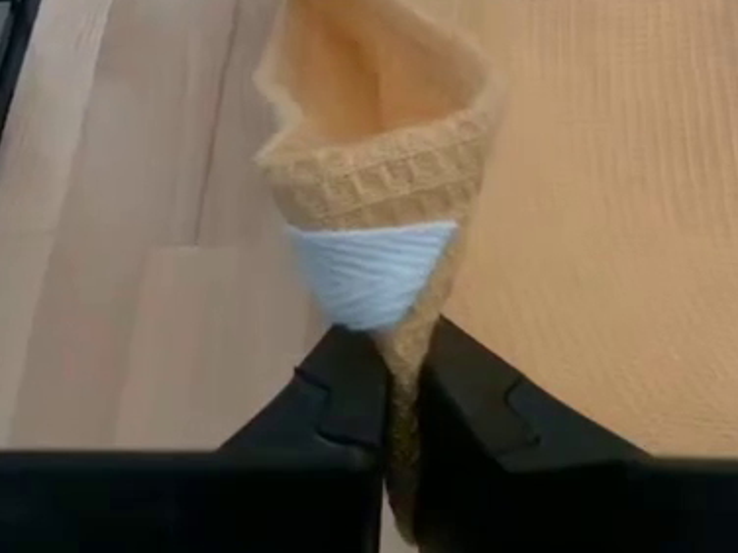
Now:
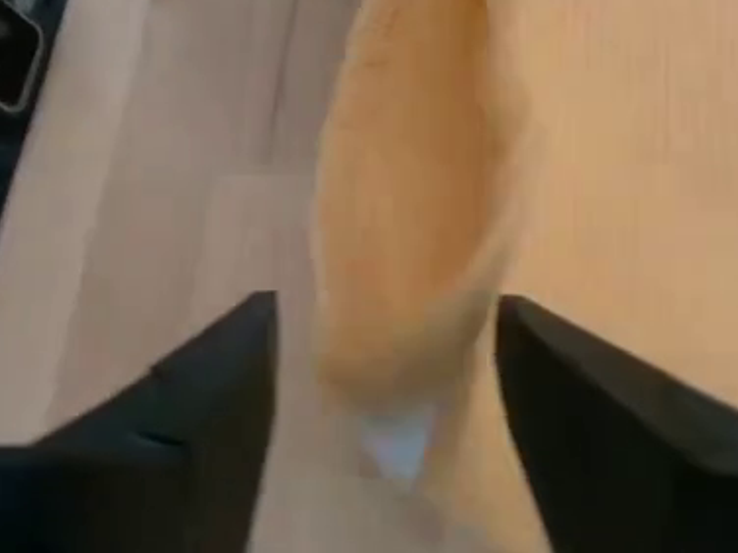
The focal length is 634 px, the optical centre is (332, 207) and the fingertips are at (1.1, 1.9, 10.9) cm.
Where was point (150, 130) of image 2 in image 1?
[90, 207]
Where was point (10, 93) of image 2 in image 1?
out of view
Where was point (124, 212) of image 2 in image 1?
[66, 289]
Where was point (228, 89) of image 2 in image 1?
[162, 165]
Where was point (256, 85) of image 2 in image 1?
[187, 160]
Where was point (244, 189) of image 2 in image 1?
[176, 263]
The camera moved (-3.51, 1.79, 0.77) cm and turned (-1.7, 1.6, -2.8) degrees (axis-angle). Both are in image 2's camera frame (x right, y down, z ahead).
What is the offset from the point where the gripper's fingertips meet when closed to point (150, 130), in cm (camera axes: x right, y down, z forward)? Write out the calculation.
In image 1: (90, 207)
Lens distortion: small
Corrected for the turn = (90, 207) rotated by (1.7, -1.6, 2.8) degrees = (70, 176)
Disparity in x = 70 - 150 = -80 px
Pixels from centre = 70 - 332 = -262 px
Depth = (focal length × move right - pixels from centre × move ahead) / disparity = (634 × (-3.51) - (-262) × 0.77) / (-80) = (-2225.34 - (-201.74)) / (-80) = -2023.6 / (-80) = 25.3 cm
Right of the camera = (x - centre x) × depth / focal length = (150 - 332) × 25.3 / 634 = -7.3 cm
Down from the camera = (y - centre y) × depth / focal length = (130 - 207) × 25.3 / 634 = -3.1 cm
Offset = (right, down, depth) - fingertips = (-7.3, -3.1, 25.3) - (1.1, 1.9, 10.9) = (-8.4, -5.0, 14.4) cm
Between the fingers? no
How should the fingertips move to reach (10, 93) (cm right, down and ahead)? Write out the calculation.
In image 1: out of view, so can't triangulate
Depth ≈ 25.8 cm
Right of the camera = (x - centre x) × depth / focal length = (10 - 332) × 25.8 / 634 = -13.1 cm
Down from the camera = (y - centre y) × depth / focal length = (93 - 207) × 25.8 / 634 = -4.6 cm
Offset = (right, down, depth) - fingertips = (-13.1, -4.6, 25.8) - (1.1, 1.9, 10.9) = (-14.2, -6.5, 14.9) cm
Between the fingers? no
